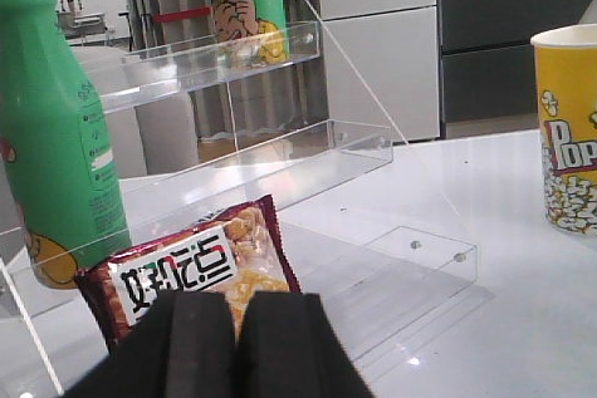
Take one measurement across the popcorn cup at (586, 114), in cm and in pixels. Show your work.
Actual size ≈ 19.7 cm
Edge pixels: (586, 25), (586, 234)
Size in the image = 234 - 25 = 209 px
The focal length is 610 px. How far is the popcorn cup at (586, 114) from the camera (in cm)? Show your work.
Distance = focal length · actual size / size in the image = 610 · 19.7 / 209 = 57.5 cm
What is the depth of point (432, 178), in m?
0.759
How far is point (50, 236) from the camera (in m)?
0.377
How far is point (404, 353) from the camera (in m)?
0.444
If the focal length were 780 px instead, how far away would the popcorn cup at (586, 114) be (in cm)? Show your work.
Distance = focal length · actual size / size in the image = 780 · 19.7 / 209 = 73.5 cm
